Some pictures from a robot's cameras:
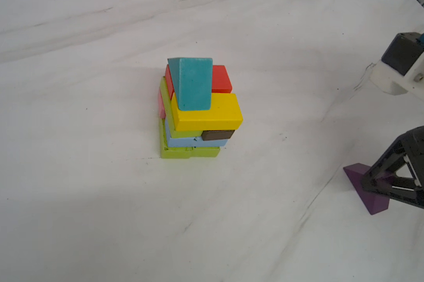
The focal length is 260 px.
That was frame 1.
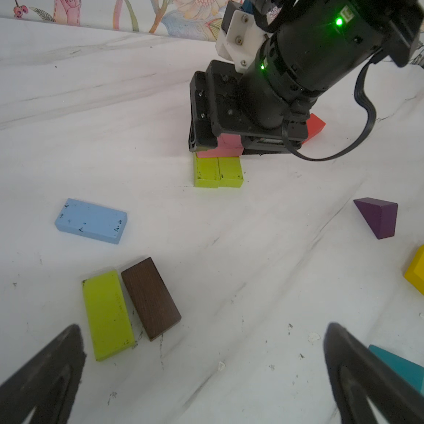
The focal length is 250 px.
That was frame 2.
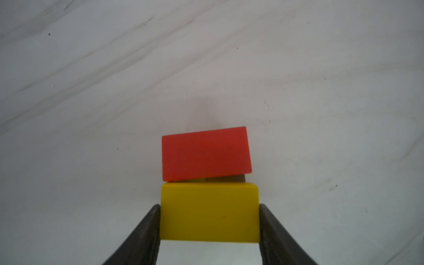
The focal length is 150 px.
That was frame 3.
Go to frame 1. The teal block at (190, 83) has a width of 33 millimeters.
